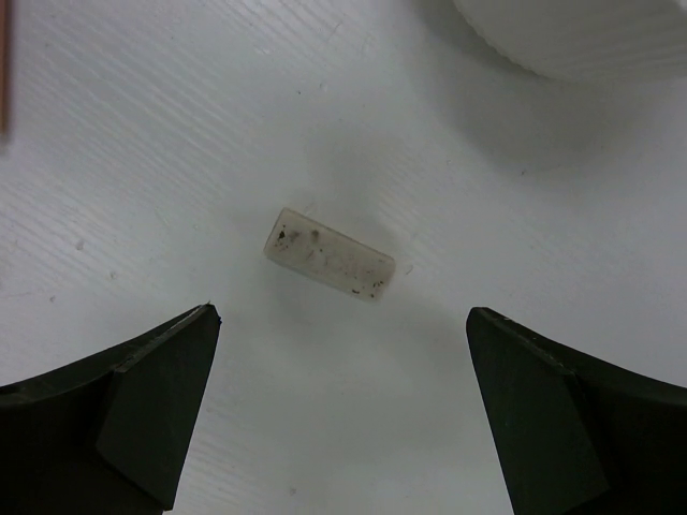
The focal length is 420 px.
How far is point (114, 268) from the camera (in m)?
0.174
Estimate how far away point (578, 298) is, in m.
0.213
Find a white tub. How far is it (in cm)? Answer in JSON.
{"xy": [569, 39], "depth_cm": 12.0}
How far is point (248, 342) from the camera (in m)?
0.192
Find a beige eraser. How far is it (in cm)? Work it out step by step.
Pixel: (330, 253)
Opposite edges: (271, 230), (387, 285)
Span in the image = sqrt((387 - 271)^2 + (285 - 230)^2) = 128 px
Real span ≈ 5.7 cm
Distance = focal length * real span / span in the image = 420 * 5.7 / 128 = 18.7 cm
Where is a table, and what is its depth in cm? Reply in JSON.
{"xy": [161, 129], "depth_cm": 16.2}
